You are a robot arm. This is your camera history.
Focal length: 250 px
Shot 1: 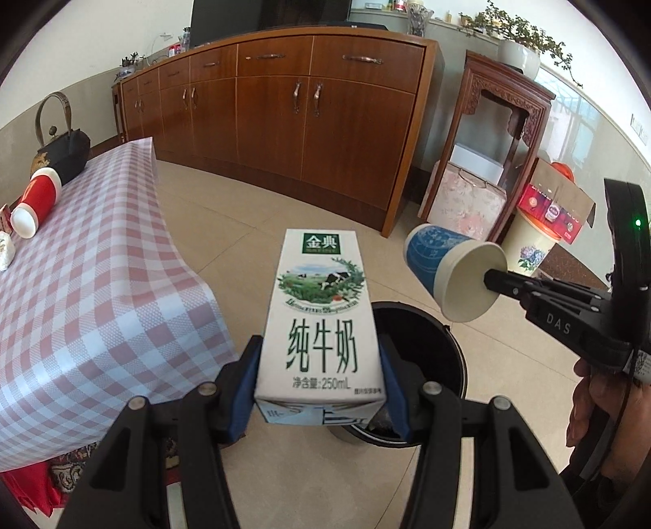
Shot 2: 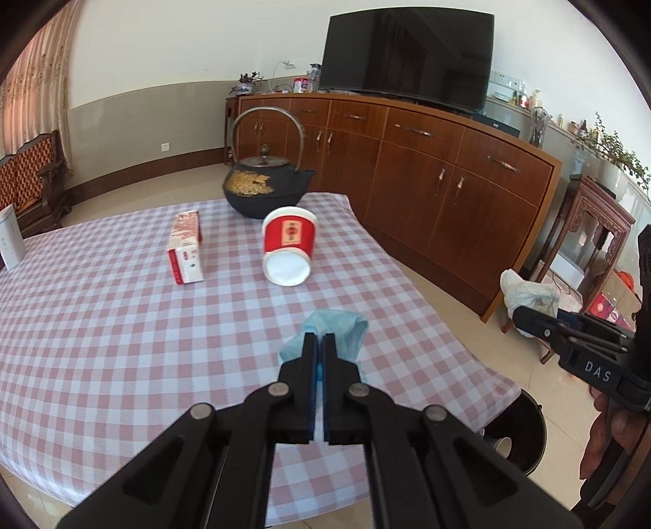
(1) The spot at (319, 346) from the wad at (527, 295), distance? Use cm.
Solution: 16.6 centimetres
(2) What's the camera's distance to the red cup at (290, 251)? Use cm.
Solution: 25.6 centimetres
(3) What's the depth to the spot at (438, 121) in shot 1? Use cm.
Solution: 88.6 centimetres
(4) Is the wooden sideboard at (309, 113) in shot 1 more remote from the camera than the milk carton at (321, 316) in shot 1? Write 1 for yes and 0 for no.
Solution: 1
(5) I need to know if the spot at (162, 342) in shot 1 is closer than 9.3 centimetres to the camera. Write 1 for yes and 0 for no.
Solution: 0
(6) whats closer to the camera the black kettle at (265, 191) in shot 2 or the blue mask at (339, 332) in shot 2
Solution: the blue mask
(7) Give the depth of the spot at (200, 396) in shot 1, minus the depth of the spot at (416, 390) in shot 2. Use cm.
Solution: -12.2 centimetres
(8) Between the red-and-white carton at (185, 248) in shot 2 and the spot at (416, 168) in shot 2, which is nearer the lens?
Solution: the red-and-white carton at (185, 248) in shot 2
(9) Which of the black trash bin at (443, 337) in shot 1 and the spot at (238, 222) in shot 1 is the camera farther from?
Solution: the spot at (238, 222) in shot 1
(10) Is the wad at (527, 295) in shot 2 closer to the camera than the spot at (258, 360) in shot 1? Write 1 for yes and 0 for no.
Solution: 0
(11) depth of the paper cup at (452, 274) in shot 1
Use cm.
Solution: 15.4 centimetres
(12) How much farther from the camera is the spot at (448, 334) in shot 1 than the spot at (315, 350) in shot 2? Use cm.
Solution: 26.7 centimetres
